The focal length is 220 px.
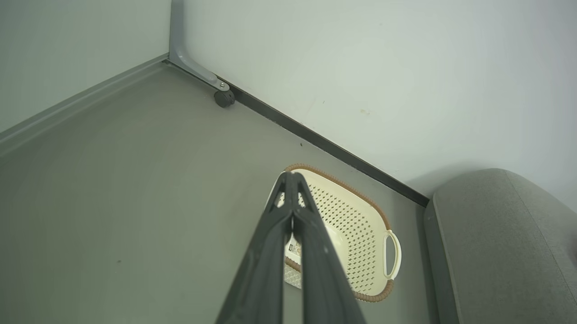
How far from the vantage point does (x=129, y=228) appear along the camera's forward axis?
0.432 m

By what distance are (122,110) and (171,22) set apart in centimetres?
28.8

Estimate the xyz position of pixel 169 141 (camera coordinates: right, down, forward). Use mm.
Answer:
(-321, -82, 581)

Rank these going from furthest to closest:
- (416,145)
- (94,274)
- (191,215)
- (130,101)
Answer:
(416,145)
(130,101)
(191,215)
(94,274)

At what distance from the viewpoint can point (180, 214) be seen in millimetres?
490

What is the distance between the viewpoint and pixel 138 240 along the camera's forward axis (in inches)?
16.86

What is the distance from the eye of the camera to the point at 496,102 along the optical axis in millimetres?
556

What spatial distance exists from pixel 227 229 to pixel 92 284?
0.837ft

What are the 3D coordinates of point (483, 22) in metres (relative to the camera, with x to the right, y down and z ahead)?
(0.435, -0.335, 0.460)

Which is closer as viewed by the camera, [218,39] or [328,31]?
[328,31]

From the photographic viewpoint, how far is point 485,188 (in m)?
0.594

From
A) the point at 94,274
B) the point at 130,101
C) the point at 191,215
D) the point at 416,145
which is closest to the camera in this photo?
the point at 94,274

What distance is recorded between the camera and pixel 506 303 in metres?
0.422

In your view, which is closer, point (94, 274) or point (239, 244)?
point (94, 274)

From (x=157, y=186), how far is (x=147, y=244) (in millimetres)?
133

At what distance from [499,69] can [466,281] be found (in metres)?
0.528

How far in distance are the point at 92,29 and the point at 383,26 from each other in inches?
25.35

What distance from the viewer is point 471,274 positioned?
0.512m

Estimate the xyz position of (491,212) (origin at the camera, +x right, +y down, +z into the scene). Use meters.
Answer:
(0.521, 0.104, 0.546)

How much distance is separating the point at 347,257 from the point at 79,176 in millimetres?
650

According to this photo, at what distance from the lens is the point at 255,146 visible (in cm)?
69.7

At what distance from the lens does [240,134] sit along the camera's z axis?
69.9 cm

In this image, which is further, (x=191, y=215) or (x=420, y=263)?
(x=420, y=263)
